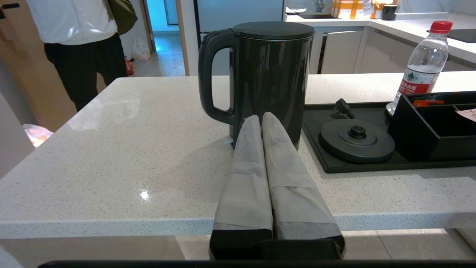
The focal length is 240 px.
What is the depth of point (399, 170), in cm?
44.4
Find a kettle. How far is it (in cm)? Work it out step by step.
Location: (267, 78)
Edge pixels: (198, 84), (306, 84)
Size in the image = 306 - 198 = 108 px
Actual size ≈ 17.3 cm
Depth = focal length * actual size / size in the image = 240 * 17.3 / 108 = 38.4 cm
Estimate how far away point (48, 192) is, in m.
0.413
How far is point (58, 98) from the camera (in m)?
2.006
